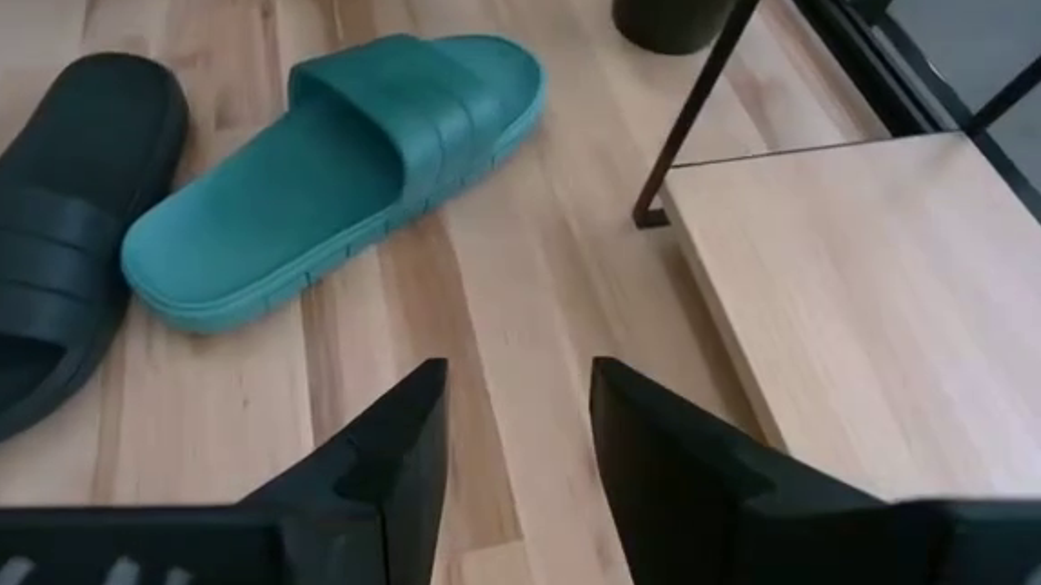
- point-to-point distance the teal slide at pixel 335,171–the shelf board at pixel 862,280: 27 cm
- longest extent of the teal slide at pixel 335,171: 25 cm
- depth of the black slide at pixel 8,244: 25 cm
